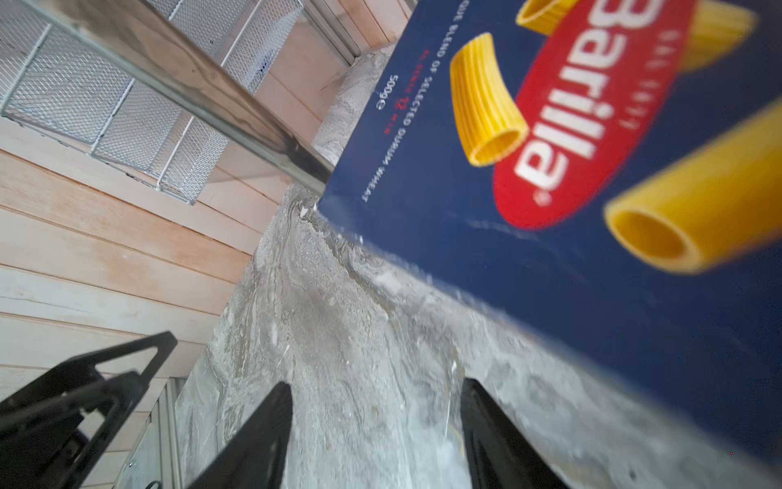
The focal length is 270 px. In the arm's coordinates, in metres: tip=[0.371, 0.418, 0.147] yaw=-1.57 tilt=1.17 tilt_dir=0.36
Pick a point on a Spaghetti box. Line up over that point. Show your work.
Spaghetti box: at (560, 165)
Going straight down, the gripper lands at: (369, 395)
Offset right in the image ≈ 0.075 m
Offset up in the image ≈ 0.047 m
Image right, in the arm's axes = (cos(yaw), sin(yaw)) = (cos(-1.57), sin(-1.57)) = (0.001, -1.000)
Image up, in the arm's axes = (-sin(yaw), cos(yaw)) = (1.000, 0.001)
Move = offset right × image right + offset up × image up = 0.075 × (0.001, -1.000) + 0.047 × (1.000, 0.001) = (0.047, -0.075) m
New position = tip + move = (0.371, 0.418) + (0.047, -0.075) = (0.418, 0.343) m
Distance to move = √(0.047² + (-0.075)²) = 0.089 m
Lined up before the move (within 0.02 m)? 0.089 ≥ 0.02, so no
